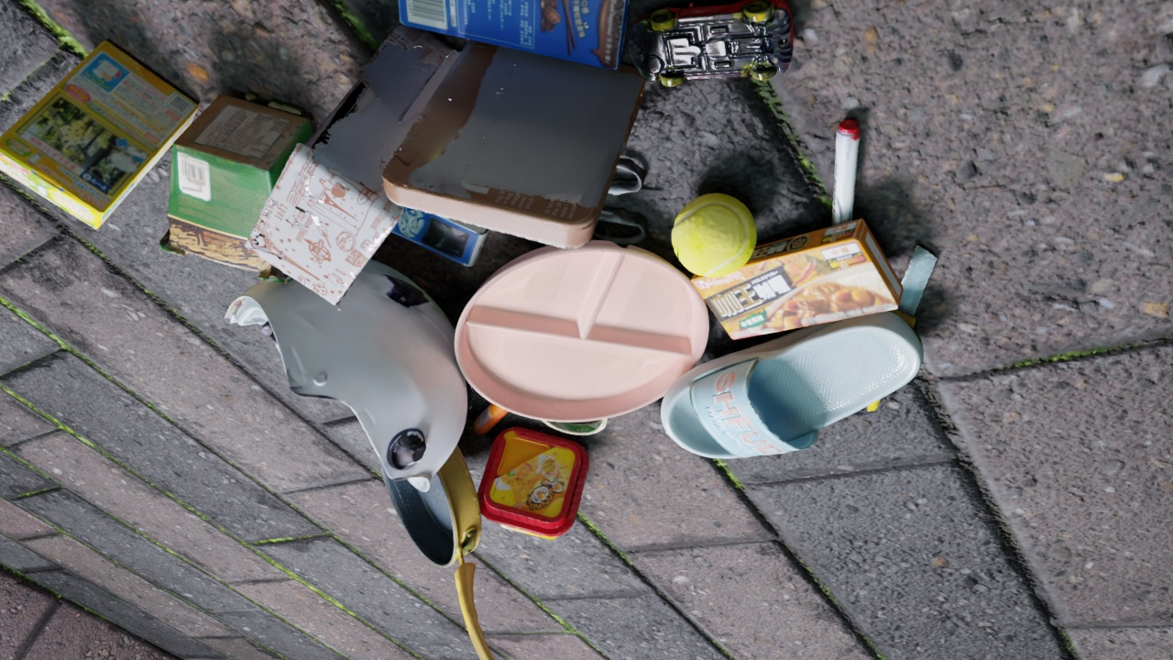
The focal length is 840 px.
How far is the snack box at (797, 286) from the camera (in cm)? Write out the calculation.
Endpoints: (706, 304), (887, 259)
True size ~ 15.1 cm
Size in the image = sqrt((887 - 706)**2 + (304 - 259)**2) = 187 px
Distance from the camera = focal length * true size / size in the image = 840 * 15.1 / 187 = 67.8 cm
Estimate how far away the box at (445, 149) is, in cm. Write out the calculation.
Endpoints: (249, 247), (640, 79)
True size ~ 29.3 cm
Size in the image = sqrt((640 - 249)**2 + (247 - 79)**2) = 426 px
Distance from the camera = focal length * true size / size in the image = 840 * 29.3 / 426 = 57.8 cm
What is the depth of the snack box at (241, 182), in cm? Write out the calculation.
Endpoints: (252, 101), (212, 260)
True size ~ 13.7 cm
Size in the image = sqrt((252 - 212)**2 + (260 - 101)**2) = 164 px
Distance from the camera = focal length * true size / size in the image = 840 * 13.7 / 164 = 70.2 cm
